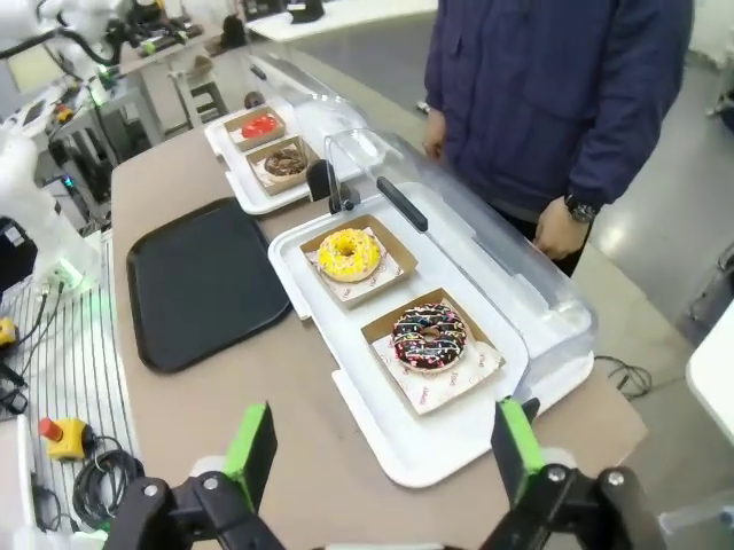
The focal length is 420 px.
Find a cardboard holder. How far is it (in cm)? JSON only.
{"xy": [396, 249], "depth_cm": 62.0}
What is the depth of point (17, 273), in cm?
157.8
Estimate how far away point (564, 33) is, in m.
0.452
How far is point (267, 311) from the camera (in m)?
0.622
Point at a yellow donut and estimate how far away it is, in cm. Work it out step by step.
Position in the image: (350, 251)
Opposite edges: (318, 254), (380, 254)
Size in the image = 380 - 318 = 62 px
Actual size: about 9.4 cm
Distance = focal length * actual size / size in the image = 420 * 9.4 / 62 = 63.7 cm
